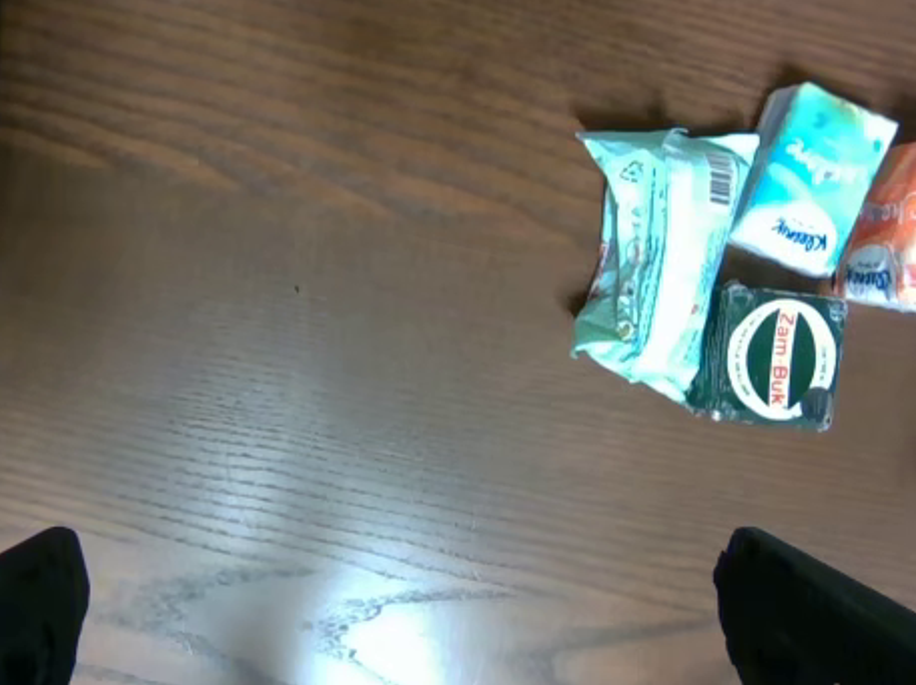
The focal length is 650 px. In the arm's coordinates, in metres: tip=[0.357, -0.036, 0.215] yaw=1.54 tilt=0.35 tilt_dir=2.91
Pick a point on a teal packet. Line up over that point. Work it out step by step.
Teal packet: at (674, 175)
Where the gripper would land: (357, 357)
Gap right in the image ≈ 0.132 m
Gap up in the image ≈ 0.084 m
Image right, in the arm's axes = (cos(yaw), sin(yaw)) = (cos(1.54), sin(1.54)) = (0.031, 1.000)
Image up, in the arm's axes = (-sin(yaw), cos(yaw)) = (-1.000, 0.031)
Move = gap right × image right + gap up × image up = 0.132 × (0.031, 1.000) + 0.084 × (-1.000, 0.031) = (-0.080, 0.135) m
Goal = tip + move = (0.357, -0.036) + (-0.080, 0.135) = (0.277, 0.099) m
Distance to move = √((-0.080)² + 0.135²) = 0.157 m
Lined up to begin with (within 0.02 m)? 0.157 ≥ 0.02, so no
